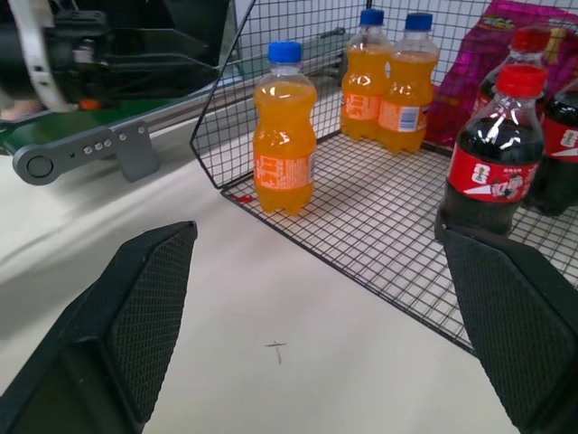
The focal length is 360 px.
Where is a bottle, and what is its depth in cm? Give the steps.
Location: (285, 97)
Opposite edges: (283, 208), (286, 41)
Size in pixels = √((286 − 283)² + (208 − 41)²) = 167 px
True size ≈ 15.2 cm
Distance from the camera = focal length × true size ÷ size in pixels = 360 × 15.2 ÷ 167 = 32.8 cm
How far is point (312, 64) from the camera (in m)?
0.606
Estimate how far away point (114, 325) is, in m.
0.058
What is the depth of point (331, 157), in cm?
46.4
